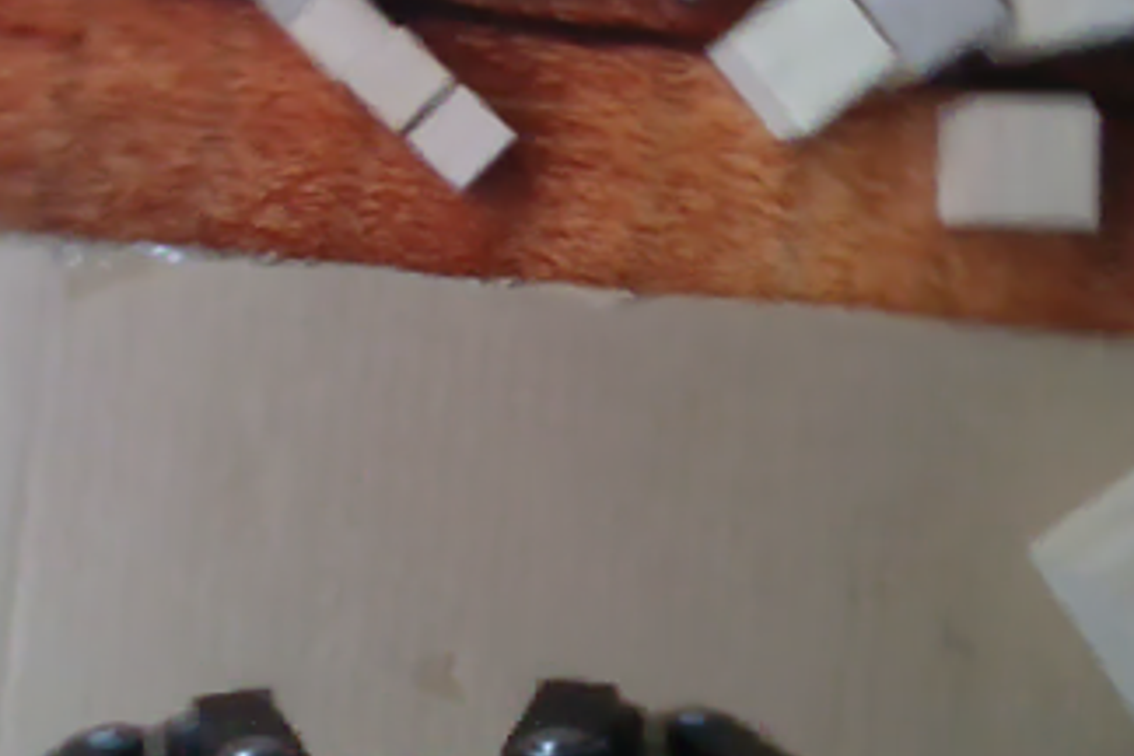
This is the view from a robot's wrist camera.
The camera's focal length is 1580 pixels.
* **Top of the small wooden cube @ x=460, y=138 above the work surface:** 2.0 cm
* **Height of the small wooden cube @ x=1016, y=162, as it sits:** 2.9 cm
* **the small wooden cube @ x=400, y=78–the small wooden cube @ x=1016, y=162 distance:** 15.7 cm
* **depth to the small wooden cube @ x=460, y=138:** 40.6 cm
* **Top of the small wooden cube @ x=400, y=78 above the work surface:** 2.0 cm
